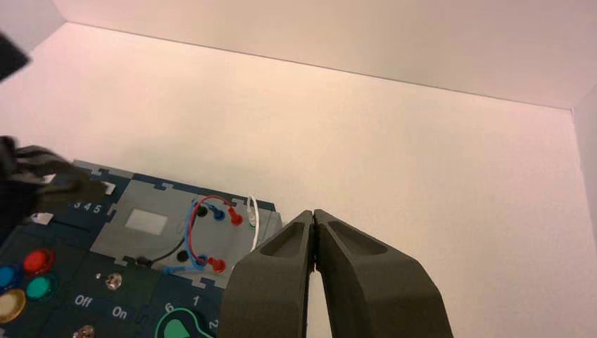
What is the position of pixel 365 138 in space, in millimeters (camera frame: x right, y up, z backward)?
(119, 50, -519)

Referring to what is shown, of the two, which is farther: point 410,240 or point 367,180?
point 367,180

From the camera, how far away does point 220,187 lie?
0.484m

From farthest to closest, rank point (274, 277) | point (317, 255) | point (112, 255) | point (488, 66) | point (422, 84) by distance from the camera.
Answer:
1. point (422, 84)
2. point (488, 66)
3. point (112, 255)
4. point (317, 255)
5. point (274, 277)

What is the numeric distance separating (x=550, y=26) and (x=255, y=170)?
19.33 inches

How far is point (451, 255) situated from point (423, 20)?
14.38 inches

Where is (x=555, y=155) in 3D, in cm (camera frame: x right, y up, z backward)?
(41.9, 1.9, -48.2)

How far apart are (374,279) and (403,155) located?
45.4cm

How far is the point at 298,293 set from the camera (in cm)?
7.0

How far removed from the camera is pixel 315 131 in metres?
0.532

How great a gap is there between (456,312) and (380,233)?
0.133 m

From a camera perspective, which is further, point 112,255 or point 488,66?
point 488,66

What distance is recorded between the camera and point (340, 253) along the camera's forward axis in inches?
3.53

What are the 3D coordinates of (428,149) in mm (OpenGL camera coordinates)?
(220, 30, -501)

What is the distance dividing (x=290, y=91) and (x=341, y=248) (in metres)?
0.523

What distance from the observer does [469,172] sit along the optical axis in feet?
1.559

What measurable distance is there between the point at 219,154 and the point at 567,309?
531 mm

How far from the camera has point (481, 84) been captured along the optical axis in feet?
1.766

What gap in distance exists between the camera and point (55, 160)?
0.277 meters

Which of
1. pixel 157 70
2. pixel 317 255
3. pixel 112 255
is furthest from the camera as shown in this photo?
pixel 157 70

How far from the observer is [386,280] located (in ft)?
0.241

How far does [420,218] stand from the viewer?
441 millimetres

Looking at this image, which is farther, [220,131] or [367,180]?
[220,131]
